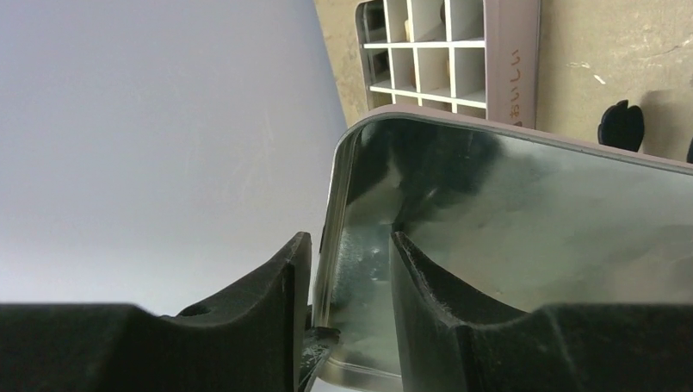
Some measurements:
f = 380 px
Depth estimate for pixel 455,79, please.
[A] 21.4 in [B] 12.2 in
B
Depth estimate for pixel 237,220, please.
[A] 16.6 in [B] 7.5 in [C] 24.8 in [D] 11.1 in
C
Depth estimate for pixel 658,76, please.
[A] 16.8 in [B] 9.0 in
B
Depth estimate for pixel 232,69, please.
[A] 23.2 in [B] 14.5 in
A
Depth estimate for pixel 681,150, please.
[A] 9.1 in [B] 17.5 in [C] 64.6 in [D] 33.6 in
A
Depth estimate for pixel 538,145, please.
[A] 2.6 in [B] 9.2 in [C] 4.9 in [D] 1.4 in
C
